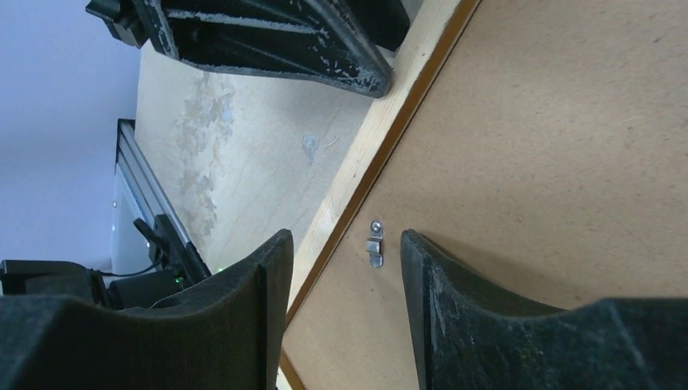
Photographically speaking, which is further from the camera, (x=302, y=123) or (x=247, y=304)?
(x=302, y=123)

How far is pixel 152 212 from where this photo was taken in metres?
0.427

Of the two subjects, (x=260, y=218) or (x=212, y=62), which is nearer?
(x=212, y=62)

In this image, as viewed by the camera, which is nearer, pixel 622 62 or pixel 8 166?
pixel 622 62

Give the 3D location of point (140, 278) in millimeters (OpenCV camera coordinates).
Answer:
(-199, 73, 331)

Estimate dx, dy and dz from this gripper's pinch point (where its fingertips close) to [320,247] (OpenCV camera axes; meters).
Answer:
(-0.014, 0.009, 0.034)

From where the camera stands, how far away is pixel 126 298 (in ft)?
1.011

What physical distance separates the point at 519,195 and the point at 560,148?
19 mm

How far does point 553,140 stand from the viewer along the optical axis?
0.111 metres

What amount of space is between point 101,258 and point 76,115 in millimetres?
275

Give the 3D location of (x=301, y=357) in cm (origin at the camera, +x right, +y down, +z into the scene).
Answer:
(-3.1, 9.8, 22.1)

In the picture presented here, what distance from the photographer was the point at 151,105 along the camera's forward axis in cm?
41.1

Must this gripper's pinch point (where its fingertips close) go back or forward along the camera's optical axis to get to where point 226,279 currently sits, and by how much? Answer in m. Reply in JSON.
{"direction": "back", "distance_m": 0.058}

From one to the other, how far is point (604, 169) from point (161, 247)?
400 millimetres

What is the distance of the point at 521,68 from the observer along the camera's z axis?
0.116 m

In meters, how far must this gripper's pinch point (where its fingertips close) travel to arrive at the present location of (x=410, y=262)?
0.033

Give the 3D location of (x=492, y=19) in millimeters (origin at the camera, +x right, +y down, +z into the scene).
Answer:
(49, -63, 121)

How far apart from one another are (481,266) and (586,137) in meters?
0.056

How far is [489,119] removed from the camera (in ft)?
0.409

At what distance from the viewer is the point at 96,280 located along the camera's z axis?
314 millimetres

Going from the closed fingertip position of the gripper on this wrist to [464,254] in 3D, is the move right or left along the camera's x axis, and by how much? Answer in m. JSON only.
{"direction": "right", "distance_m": 0.046}

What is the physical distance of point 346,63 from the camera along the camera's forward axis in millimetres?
130

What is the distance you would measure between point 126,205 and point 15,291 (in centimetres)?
27.7

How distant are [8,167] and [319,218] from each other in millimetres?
502

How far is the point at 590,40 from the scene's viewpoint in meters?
0.102

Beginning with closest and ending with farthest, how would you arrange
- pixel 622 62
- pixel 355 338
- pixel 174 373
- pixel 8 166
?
1. pixel 174 373
2. pixel 622 62
3. pixel 355 338
4. pixel 8 166

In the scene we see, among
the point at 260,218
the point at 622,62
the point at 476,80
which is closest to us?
the point at 622,62
